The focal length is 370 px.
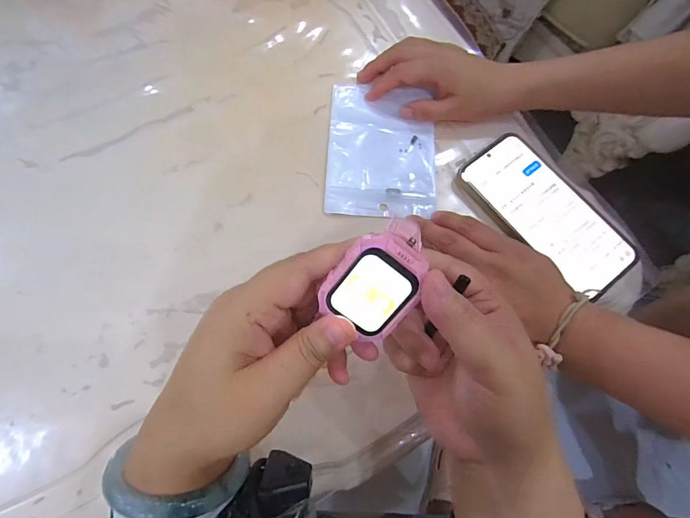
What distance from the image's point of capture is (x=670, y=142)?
0.576m

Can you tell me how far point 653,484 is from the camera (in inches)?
29.03

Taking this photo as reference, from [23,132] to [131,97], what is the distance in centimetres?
10.8

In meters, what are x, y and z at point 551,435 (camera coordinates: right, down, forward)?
(0.109, 0.093, 0.195)

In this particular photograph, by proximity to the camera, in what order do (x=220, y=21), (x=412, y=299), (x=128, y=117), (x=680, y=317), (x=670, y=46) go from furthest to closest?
(x=680, y=317)
(x=220, y=21)
(x=128, y=117)
(x=670, y=46)
(x=412, y=299)

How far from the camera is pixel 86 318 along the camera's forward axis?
312 mm

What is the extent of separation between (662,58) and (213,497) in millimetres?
461

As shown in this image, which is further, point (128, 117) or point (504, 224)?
point (128, 117)

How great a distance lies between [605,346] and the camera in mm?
254

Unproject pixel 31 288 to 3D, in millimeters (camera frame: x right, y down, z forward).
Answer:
(-273, 26, 322)

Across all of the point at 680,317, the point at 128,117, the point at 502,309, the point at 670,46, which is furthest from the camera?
the point at 680,317

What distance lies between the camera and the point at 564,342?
273 millimetres

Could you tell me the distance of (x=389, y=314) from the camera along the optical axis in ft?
0.615

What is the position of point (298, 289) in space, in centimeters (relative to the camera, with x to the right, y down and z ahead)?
(-2.4, 1.6, 18.8)

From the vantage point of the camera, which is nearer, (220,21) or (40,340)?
(40,340)

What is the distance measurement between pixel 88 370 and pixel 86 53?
0.352 metres

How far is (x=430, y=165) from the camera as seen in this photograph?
0.358 meters

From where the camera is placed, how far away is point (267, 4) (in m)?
0.431

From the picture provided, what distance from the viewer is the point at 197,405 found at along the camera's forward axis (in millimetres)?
177

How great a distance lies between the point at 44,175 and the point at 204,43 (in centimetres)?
21.6

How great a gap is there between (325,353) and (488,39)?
2.853 feet

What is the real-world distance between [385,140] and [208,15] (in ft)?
0.864
